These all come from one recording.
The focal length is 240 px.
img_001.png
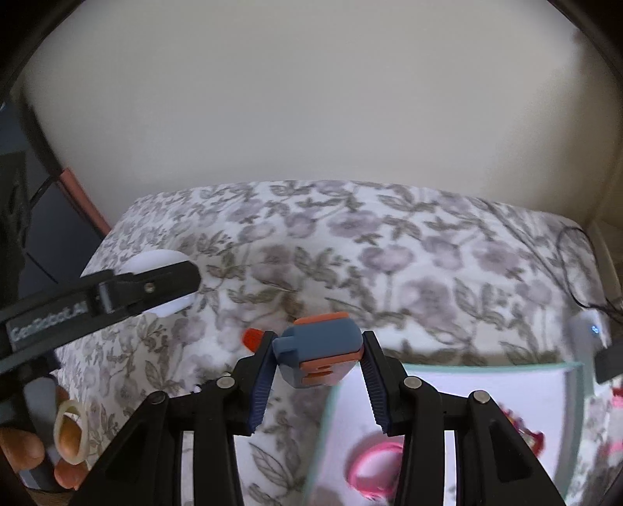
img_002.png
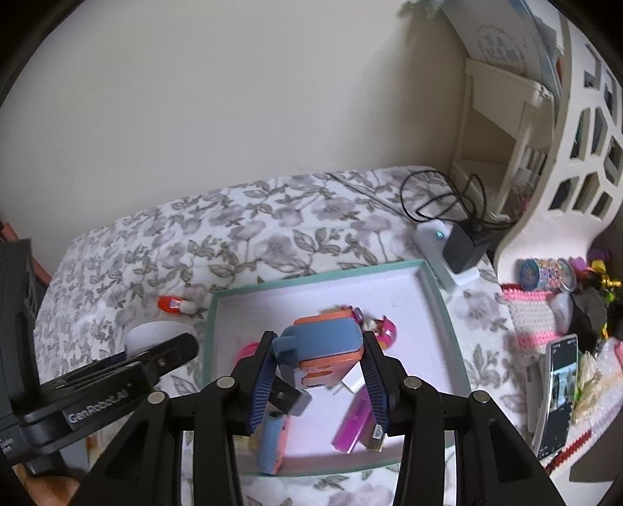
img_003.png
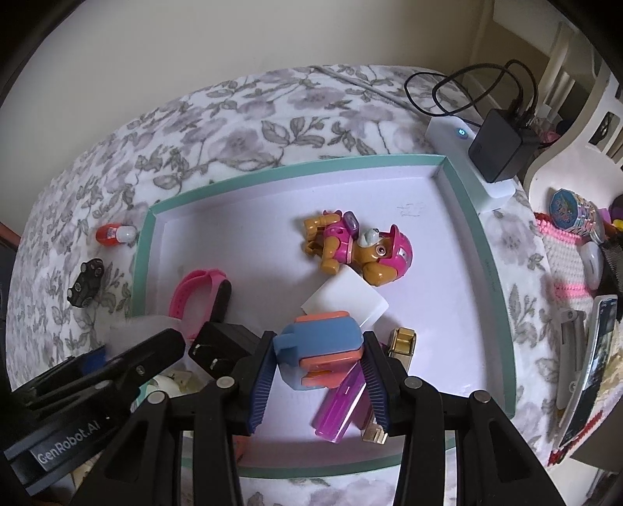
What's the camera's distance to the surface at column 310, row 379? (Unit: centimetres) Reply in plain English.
The distance between the lens and the surface at column 310, row 379 is 10.8 centimeters.

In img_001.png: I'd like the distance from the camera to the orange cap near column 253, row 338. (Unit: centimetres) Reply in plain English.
Looking through the camera, the orange cap near column 253, row 338 is about 25.0 centimeters away.

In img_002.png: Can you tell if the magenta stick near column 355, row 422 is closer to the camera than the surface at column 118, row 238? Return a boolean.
True

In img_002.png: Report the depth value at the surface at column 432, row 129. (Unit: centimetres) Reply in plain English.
Seen from the camera, the surface at column 432, row 129 lies at a depth of 42.7 centimeters.

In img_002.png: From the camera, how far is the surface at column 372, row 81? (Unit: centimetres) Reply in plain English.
The surface at column 372, row 81 is at a depth of 35.1 centimeters.

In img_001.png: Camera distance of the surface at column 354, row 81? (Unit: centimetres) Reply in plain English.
From the lens, the surface at column 354, row 81 is about 27.3 centimeters away.

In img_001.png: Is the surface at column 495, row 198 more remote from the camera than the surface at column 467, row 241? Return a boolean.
True

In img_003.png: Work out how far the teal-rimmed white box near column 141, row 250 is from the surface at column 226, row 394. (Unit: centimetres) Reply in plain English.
The real-world distance between the teal-rimmed white box near column 141, row 250 and the surface at column 226, row 394 is approximately 18.2 centimeters.

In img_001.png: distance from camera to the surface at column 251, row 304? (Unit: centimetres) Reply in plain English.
Judging by eye, the surface at column 251, row 304 is 29.8 centimeters from the camera.

